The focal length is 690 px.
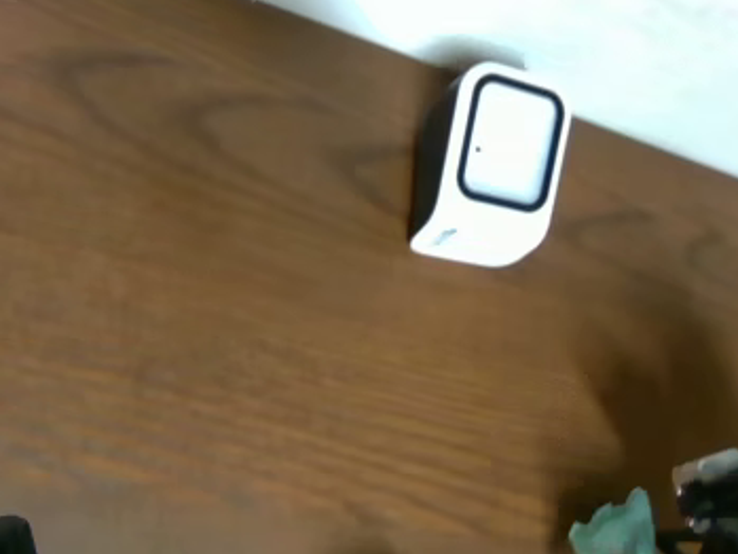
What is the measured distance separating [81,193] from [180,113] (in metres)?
0.088

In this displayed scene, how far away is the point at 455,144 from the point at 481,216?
2.01 inches

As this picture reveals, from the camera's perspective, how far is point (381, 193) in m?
0.520

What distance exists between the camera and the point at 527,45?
1.739 ft

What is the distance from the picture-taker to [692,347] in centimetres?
60.2

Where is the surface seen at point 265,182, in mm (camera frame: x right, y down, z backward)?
(-73, -66, -486)

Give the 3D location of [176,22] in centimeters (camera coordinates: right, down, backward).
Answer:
(-13.5, -17.8, -48.9)

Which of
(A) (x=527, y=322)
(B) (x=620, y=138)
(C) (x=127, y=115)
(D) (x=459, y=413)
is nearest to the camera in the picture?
(C) (x=127, y=115)

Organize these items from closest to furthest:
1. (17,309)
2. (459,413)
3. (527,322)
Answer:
(17,309) < (459,413) < (527,322)

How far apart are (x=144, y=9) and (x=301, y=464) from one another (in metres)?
0.330

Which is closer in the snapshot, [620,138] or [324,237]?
[324,237]

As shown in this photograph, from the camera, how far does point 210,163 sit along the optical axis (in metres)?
0.474

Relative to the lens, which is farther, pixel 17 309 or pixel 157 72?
pixel 157 72

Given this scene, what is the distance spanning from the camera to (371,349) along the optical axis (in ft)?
1.599

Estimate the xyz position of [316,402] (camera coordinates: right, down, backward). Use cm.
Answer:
(-3.6, 8.6, -46.3)

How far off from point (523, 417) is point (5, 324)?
36.3 cm

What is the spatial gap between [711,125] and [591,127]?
0.101 meters

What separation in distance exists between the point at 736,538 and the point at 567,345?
483 mm

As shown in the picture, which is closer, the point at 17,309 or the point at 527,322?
the point at 17,309

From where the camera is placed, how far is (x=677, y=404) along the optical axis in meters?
0.581

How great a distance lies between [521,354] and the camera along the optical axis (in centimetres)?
53.4

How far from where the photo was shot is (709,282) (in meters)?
0.628

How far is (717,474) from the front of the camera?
0.400 meters
